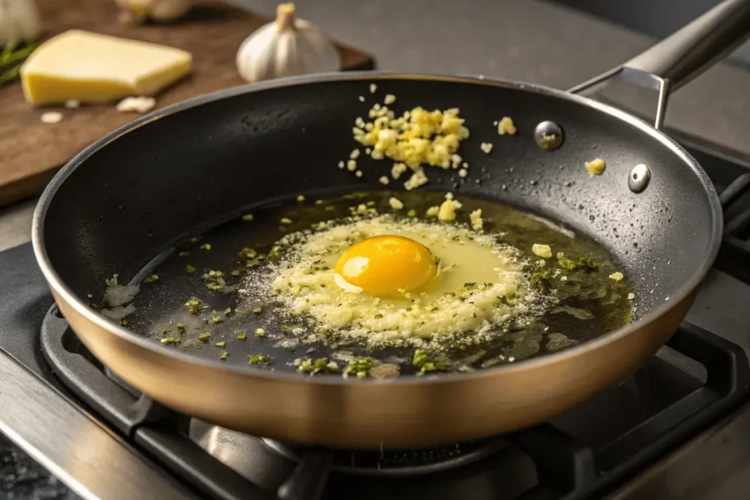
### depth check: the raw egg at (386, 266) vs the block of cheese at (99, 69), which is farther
block of cheese

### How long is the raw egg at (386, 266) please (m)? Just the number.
0.043

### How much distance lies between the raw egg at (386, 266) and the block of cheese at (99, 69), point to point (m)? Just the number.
0.265

